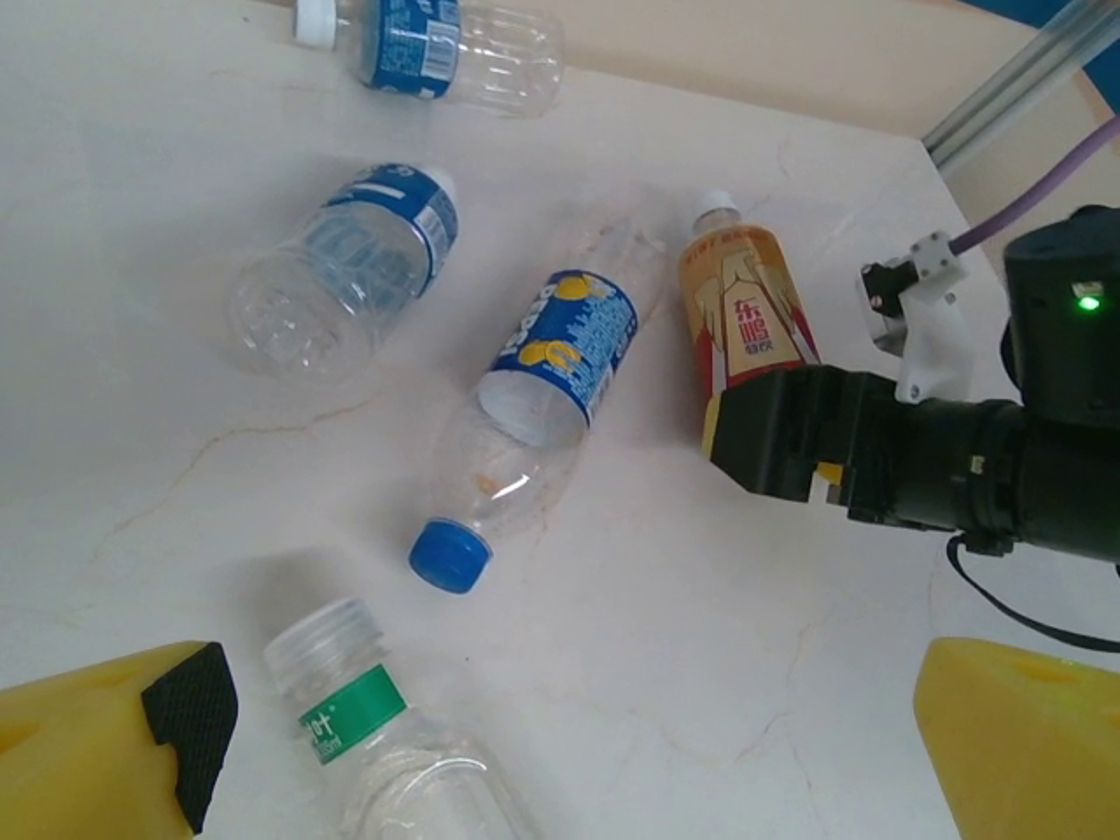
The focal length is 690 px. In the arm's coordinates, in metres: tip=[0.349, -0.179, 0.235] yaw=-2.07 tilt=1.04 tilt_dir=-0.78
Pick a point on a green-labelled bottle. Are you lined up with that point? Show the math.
Green-labelled bottle: pixel (359, 727)
Where the gripper would land if lowered straight down: (350, 760)
Gap right in the picture: about 0.001 m
Gap up in the picture: about 0.011 m
Picture right, in the arm's axes = (cos(yaw), sin(yaw)) = (cos(-2.07), sin(-2.07)) = (-0.479, -0.878)
Picture up, in the arm's axes = (-sin(yaw), cos(yaw)) = (0.878, -0.479)
Move = gap right * picture right + gap up * picture up = 0.001 * (-0.479, -0.878) + 0.011 * (0.878, -0.479) = (0.009, -0.006) m
Target = tip + move = (0.349, -0.179) + (0.009, -0.006) = (0.358, -0.185) m
Distance to move = sqrt(0.009^2 + (-0.006)^2) = 0.011 m
Lined up (within 0.02 m)? 0.011 < 0.02, so yes
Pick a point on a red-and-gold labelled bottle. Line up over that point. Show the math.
Red-and-gold labelled bottle: pixel (746, 307)
Where the gripper would land if lowered straight down: (350, 760)
Gap right in the picture: about 0.178 m
Gap up in the picture: about 0.231 m
Picture right, in the arm's axes = (cos(yaw), sin(yaw)) = (cos(-2.07), sin(-2.07)) = (-0.479, -0.878)
Picture up, in the arm's axes = (-sin(yaw), cos(yaw)) = (0.878, -0.479)
Move = gap right * picture right + gap up * picture up = 0.178 * (-0.479, -0.878) + 0.231 * (0.878, -0.479) = (0.118, -0.267) m
Target = tip + move = (0.349, -0.179) + (0.118, -0.267) = (0.467, -0.446) m
Distance to move = sqrt(0.118^2 + (-0.267)^2) = 0.292 m
Lined up before moving (within 0.02 m)? 0.292 >= 0.02, so no
